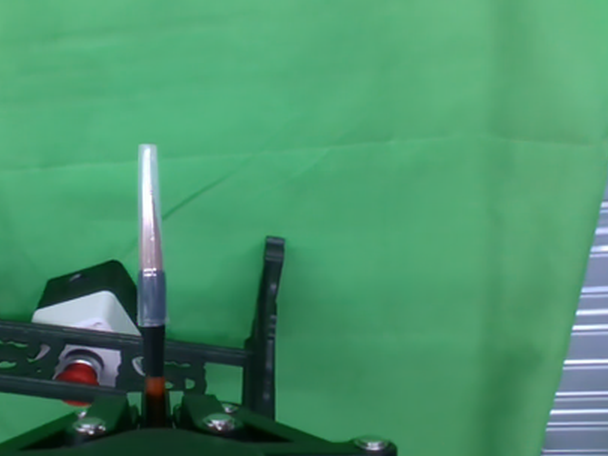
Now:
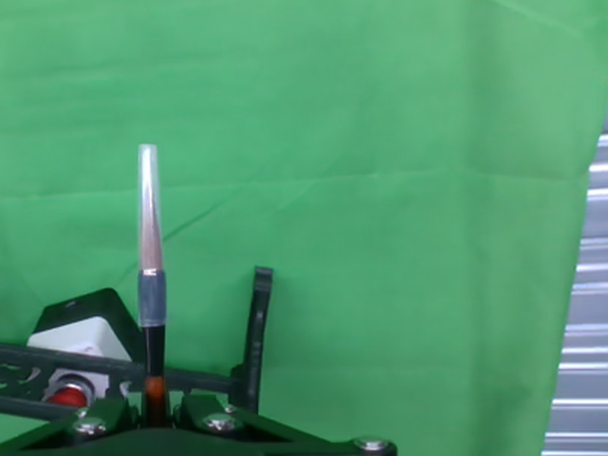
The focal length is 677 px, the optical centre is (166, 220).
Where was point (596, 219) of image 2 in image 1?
out of view
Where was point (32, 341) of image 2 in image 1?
[37, 316]
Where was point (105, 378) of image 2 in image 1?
[117, 354]
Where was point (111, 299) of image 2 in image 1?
[117, 271]
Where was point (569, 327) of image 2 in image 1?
[582, 291]
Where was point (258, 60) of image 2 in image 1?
[274, 22]
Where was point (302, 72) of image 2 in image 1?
[320, 35]
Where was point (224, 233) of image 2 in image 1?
[234, 203]
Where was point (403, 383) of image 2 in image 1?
[412, 349]
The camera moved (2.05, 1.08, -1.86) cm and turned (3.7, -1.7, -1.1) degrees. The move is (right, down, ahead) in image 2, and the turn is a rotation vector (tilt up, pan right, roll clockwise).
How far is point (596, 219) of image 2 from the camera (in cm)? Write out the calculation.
Match in image 1: out of view, so can't triangulate
Estimated depth ≈ 46.1 cm
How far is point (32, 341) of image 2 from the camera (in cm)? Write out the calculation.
Match in image 1: (37, 316)
Lens distortion: small
Corrected for the turn = (37, 316) rotated by (-3.7, 1.7, 1.1) degrees = (54, 358)
Disparity in x = 54 - 32 = 22 px
Pixels from centre = 54 - 166 = -112 px
Depth = (focal length · move right - pixels from centre · move ahead) / disparity = (677 · 2.05 - (-112) · (-1.86)) / 22 = (1387.85 - 208.32) / 22 = 1179.53 / 22 = 53.6 cm
